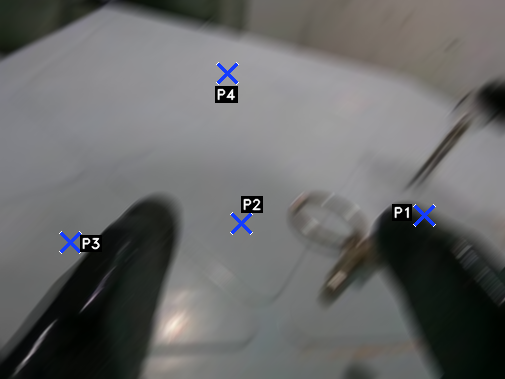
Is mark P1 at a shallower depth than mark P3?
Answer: Yes
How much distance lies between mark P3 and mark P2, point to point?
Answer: 7.1 cm
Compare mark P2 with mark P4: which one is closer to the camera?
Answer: Mark P2
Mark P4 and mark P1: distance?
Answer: 35.9 cm
